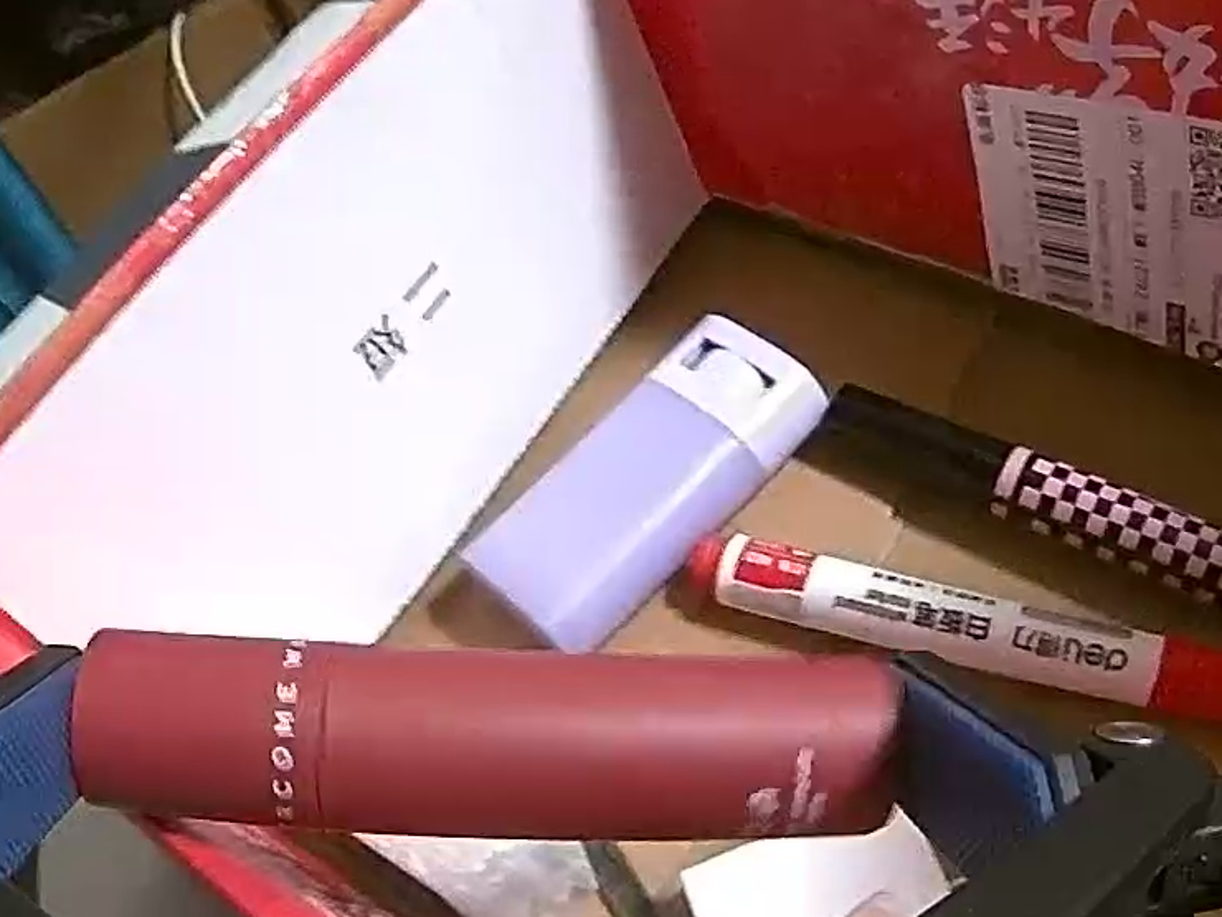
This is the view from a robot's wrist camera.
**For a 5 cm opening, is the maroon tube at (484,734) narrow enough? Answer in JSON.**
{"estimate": true}

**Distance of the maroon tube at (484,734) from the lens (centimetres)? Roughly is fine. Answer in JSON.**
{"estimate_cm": 13}

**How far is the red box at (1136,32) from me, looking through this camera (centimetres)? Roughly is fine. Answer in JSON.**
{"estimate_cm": 21}

